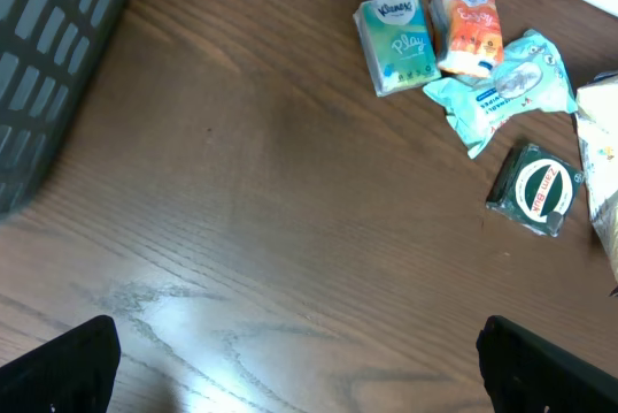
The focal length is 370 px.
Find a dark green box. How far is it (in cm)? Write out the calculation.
Position in the image: (539, 182)
Endpoints: (501, 171), (569, 205)
Size in pixels = √((569 − 501)² + (205 − 171)²) = 76 px
Actual size ≈ 6.6 cm
Distance = focal length × actual size ÷ size in pixels = 370 × 6.6 ÷ 76 = 32.1 cm
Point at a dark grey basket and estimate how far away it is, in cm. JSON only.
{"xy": [13, 48], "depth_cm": 18.3}
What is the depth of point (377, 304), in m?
0.335
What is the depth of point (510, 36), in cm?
34.2
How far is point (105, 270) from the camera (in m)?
0.306
